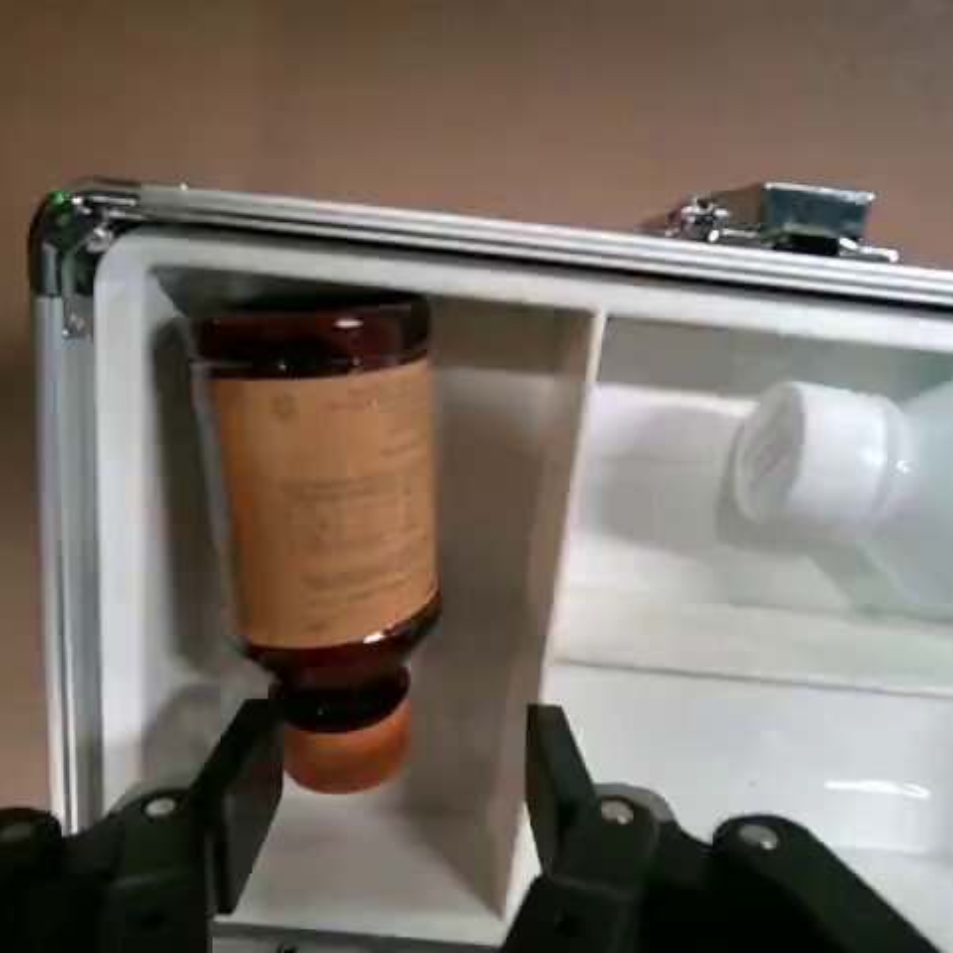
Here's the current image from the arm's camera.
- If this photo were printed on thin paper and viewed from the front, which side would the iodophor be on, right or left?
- Left.
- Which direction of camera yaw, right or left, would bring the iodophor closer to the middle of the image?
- Left.
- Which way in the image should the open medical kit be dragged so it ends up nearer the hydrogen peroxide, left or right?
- Right.
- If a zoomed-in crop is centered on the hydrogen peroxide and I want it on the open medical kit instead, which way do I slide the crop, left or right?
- Left.
